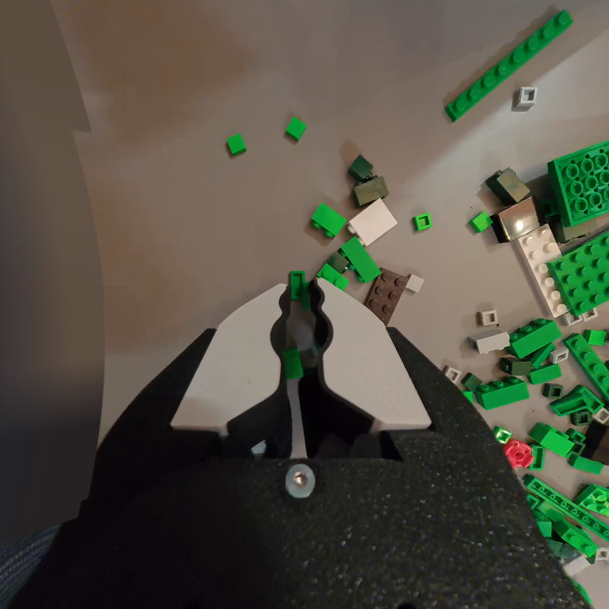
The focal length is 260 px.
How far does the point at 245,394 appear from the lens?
0.233 feet

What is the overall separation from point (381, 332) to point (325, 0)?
0.542 ft

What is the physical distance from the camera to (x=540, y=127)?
0.426 ft

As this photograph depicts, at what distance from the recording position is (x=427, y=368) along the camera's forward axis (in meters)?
0.079

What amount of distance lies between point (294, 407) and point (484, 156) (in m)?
0.173

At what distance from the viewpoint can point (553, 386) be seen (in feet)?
0.470

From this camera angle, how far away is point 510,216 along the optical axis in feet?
0.422

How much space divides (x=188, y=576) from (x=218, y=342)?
0.058m

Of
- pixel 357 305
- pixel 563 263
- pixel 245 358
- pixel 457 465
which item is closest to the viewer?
pixel 457 465

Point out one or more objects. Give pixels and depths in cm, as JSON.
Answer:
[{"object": "small green brick", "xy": [298, 285], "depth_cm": 14.5}, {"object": "white tile", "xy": [374, 220], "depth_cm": 13.2}, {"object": "long green strip", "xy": [509, 66], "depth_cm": 12.4}, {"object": "worktop", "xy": [165, 197], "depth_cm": 14.3}, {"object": "brown plate", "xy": [385, 295], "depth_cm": 14.1}]

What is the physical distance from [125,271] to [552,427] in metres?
0.260

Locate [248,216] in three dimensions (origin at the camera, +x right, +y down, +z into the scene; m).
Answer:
(-0.031, -0.049, 0.142)

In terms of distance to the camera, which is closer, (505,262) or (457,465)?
(457,465)

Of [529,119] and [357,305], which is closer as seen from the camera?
[357,305]

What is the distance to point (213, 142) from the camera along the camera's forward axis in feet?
0.453

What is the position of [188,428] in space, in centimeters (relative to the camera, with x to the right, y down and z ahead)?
(-2.8, 3.1, 6.3)

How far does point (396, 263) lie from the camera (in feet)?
0.467

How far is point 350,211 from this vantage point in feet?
0.458
